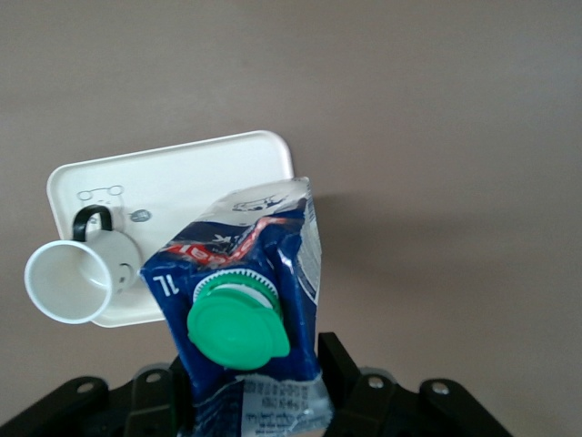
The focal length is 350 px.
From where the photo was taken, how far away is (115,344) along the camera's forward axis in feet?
1.61

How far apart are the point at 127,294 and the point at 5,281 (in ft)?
0.56

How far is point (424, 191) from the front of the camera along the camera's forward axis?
0.45 m

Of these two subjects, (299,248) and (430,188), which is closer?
(299,248)

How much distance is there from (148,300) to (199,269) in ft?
1.33

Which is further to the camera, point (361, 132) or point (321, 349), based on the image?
point (361, 132)

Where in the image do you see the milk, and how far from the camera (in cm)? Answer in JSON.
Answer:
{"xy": [255, 300], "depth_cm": 10.9}

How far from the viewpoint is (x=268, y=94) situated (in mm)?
426

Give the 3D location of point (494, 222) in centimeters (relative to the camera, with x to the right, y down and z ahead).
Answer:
(25.9, 0.3, 45.1)

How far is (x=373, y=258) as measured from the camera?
1.516 ft

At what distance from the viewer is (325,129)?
43.3 cm

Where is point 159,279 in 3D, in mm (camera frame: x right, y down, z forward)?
(-44, 20, 116)

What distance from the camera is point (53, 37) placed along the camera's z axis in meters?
0.42

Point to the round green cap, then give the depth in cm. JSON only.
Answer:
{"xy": [235, 330], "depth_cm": 11.2}

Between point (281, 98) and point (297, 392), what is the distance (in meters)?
0.37

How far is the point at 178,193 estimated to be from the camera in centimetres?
44.9

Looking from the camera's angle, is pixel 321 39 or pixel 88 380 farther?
pixel 321 39

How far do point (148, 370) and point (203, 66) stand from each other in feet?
1.27

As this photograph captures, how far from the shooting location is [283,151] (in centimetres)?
43.3
